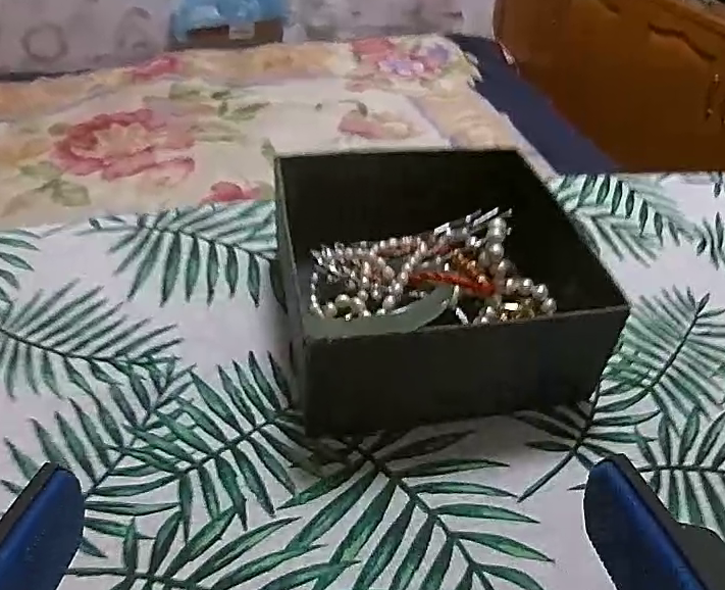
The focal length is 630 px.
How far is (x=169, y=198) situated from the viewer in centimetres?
88.7

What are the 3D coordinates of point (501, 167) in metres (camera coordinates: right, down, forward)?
(0.073, -0.066, 0.320)

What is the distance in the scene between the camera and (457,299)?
0.270 metres

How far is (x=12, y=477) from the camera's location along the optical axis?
21.5 centimetres

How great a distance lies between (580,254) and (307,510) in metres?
0.157

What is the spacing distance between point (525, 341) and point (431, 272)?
63 millimetres

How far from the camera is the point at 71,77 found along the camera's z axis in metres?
1.250

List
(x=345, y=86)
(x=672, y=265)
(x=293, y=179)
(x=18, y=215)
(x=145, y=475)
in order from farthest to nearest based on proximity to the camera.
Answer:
(x=345, y=86) > (x=18, y=215) > (x=672, y=265) > (x=293, y=179) > (x=145, y=475)

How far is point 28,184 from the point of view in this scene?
91.2cm

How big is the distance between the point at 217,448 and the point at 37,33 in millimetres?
2020

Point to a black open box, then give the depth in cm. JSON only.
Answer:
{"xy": [445, 356], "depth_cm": 22.4}

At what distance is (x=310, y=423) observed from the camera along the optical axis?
23.8 cm

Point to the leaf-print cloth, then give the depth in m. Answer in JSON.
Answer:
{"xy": [236, 576], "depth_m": 0.197}

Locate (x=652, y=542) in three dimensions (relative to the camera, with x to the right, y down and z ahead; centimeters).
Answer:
(4.6, 3.9, 8.6)

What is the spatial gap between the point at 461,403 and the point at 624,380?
0.295 ft

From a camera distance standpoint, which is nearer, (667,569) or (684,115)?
(667,569)

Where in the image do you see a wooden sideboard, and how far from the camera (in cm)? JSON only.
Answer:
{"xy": [694, 86], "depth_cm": 134.6}

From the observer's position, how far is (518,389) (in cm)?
24.7

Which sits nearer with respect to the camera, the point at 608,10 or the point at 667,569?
the point at 667,569

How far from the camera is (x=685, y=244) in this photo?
366mm

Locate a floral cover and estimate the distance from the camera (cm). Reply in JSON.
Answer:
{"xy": [174, 137], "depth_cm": 105.1}
